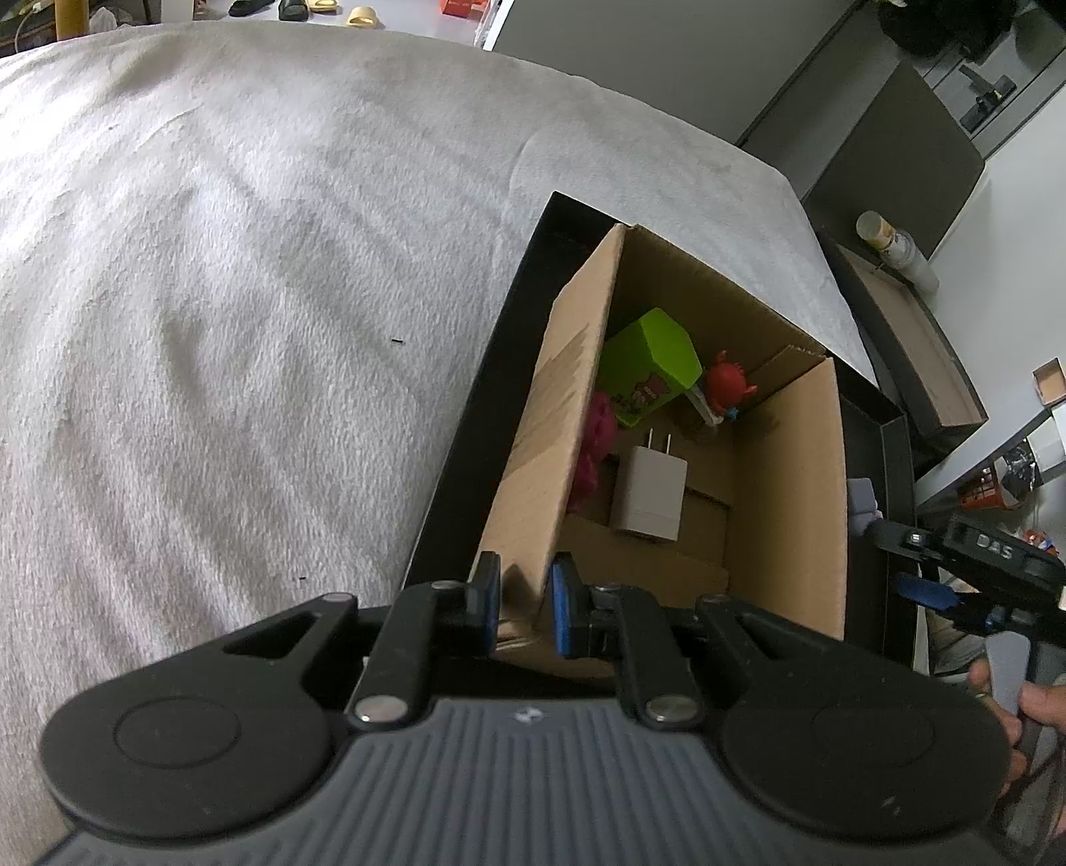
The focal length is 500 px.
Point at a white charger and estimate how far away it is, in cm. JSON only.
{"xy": [649, 491], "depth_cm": 25.1}
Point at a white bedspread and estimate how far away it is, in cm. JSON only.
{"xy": [227, 208], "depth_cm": 26.0}
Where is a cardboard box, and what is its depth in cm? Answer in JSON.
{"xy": [764, 518], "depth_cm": 25.7}
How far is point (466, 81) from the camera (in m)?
0.426
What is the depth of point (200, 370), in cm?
21.4
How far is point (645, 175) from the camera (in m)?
0.452
